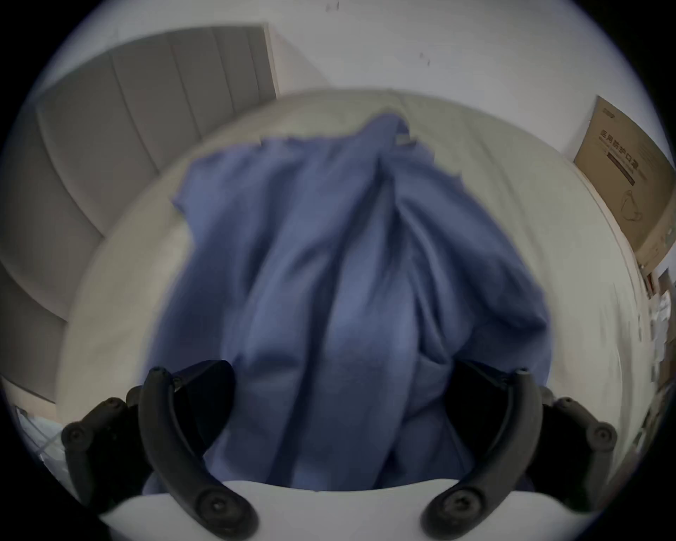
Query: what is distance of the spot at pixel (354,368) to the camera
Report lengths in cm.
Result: It's 8.1 centimetres away.
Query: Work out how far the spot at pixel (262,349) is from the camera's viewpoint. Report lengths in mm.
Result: Around 75 millimetres.
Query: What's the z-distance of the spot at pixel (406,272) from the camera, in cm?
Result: 9.2 centimetres from the camera.
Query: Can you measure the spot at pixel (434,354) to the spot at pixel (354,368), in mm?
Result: I get 36 millimetres.
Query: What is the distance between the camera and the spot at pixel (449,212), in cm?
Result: 9.1 centimetres from the camera.
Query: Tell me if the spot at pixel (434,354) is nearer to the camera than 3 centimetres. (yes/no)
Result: no
